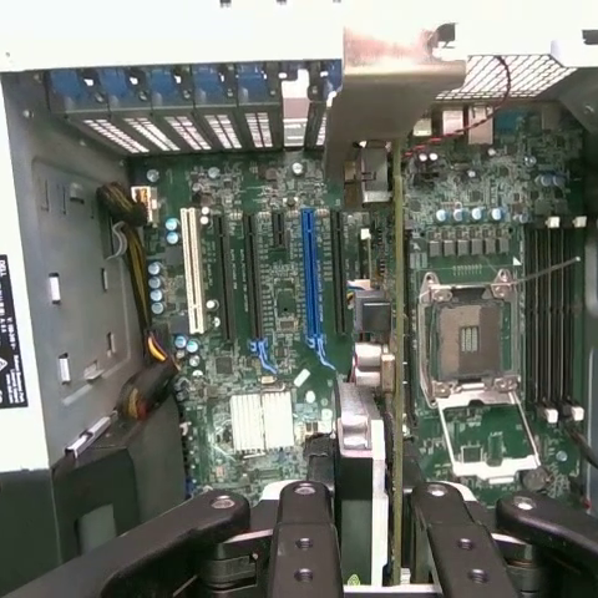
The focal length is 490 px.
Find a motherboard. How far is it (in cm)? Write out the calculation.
Position in the image: (270, 270)
Opposite edges: (162, 329), (582, 300)
Apparent size = sqrt((582 - 162)^2 + (329 - 300)^2) = 421 px
Real size: about 31.3 cm
Distance = focal length * real size / apparent size = 490 * 31.3 / 421 = 36.4 cm
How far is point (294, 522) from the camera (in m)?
0.091
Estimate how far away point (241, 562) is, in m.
0.095
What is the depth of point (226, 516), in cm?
9.5
